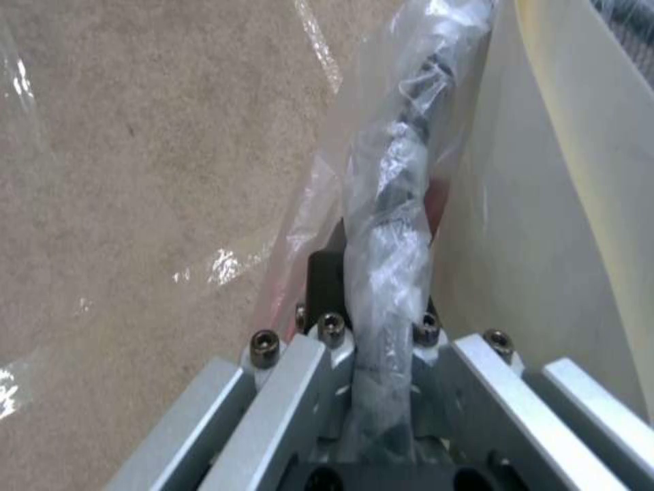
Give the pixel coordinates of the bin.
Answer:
(545, 204)

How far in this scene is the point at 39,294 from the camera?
1.336 feet

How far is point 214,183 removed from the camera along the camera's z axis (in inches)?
21.55

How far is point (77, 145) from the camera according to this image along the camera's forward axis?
1.541ft

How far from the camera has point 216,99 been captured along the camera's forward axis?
590mm

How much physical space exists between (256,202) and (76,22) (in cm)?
34.7

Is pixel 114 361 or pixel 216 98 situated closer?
pixel 114 361

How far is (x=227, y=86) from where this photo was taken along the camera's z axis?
60.7 cm

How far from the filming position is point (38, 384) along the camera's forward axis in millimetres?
385

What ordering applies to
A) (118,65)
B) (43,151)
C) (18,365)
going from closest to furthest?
(18,365) < (43,151) < (118,65)

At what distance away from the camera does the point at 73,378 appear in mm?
400

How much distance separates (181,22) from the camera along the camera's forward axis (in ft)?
1.965

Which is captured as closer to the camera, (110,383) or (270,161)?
(110,383)

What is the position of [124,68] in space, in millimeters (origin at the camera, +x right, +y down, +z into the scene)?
(-328, -211, 530)

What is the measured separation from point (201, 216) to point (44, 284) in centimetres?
20.5

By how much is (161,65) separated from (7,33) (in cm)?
19.5

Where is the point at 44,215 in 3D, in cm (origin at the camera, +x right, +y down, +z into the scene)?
(-37.3, -2.7, 43.1)

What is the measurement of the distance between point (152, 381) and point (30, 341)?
0.140m
